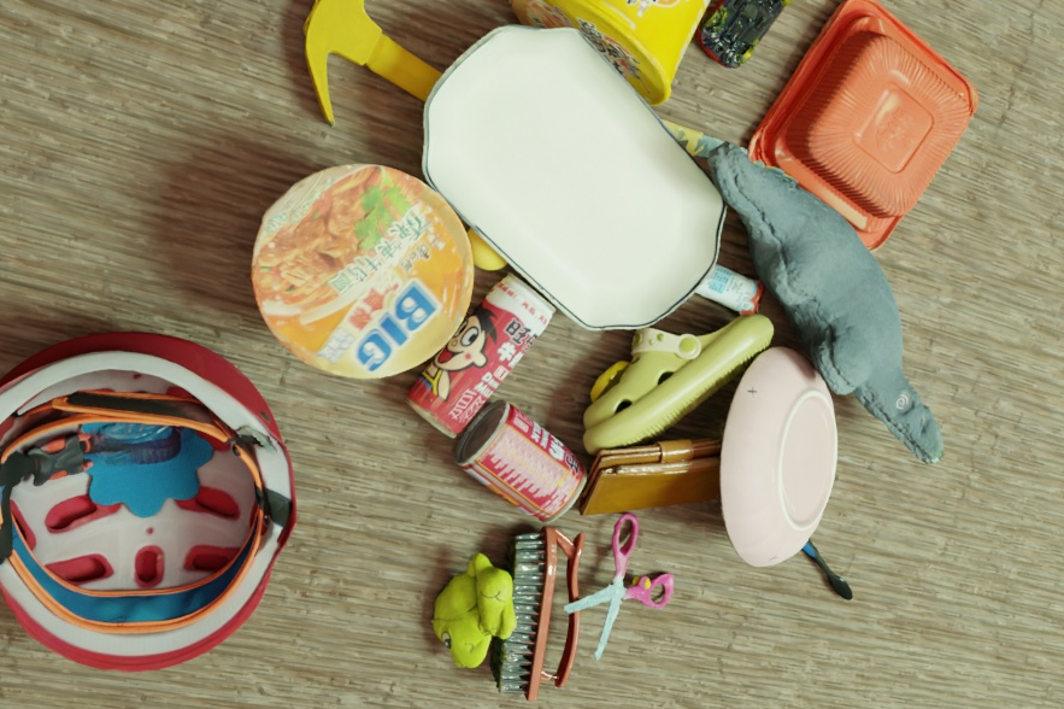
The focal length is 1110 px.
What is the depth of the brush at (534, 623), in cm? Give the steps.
Opposite edges: (557, 528), (524, 697)
Actual size across the line of sight: about 14.8 cm
Size in the image = sqrt((557 - 524)^2 + (697 - 528)^2) = 172 px
Distance from the camera = focal length * actual size / size in the image = 1110 * 14.8 / 172 = 95.5 cm
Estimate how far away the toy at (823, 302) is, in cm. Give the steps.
Opposite edges: (741, 147), (932, 462)
Actual size across the line of sight: about 31.4 cm
Size in the image = sqrt((932 - 741)^2 + (462 - 147)^2) = 368 px
Distance from the camera = focal length * actual size / size in the image = 1110 * 31.4 / 368 = 94.7 cm
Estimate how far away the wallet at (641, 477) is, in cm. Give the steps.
Opposite edges: (580, 495), (719, 478)
Actual size across the line of sight: about 12.0 cm
Size in the image = sqrt((719 - 580)^2 + (495 - 478)^2) = 140 px
Distance from the camera = focal length * actual size / size in the image = 1110 * 12.0 / 140 = 95.1 cm
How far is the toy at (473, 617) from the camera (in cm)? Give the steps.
Opposite edges: (511, 575), (444, 643)
Actual size across the line of sight: about 8.0 cm
Size in the image = sqrt((511 - 444)^2 + (643 - 575)^2) = 95 px
Distance from the camera = focal length * actual size / size in the image = 1110 * 8.0 / 95 = 93.5 cm
